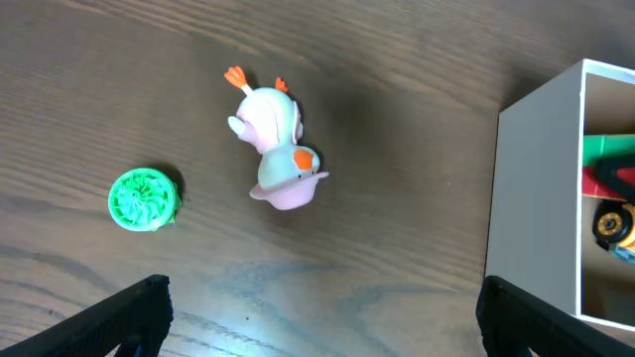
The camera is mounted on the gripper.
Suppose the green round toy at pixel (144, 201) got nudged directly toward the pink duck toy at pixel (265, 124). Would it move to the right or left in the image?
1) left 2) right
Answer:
2
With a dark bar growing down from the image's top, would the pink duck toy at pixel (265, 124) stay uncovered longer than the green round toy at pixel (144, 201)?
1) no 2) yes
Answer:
1
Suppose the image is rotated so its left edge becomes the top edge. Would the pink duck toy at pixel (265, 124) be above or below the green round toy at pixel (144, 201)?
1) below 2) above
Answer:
1
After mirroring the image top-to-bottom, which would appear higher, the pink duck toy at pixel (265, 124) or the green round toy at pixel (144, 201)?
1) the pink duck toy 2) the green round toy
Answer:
2
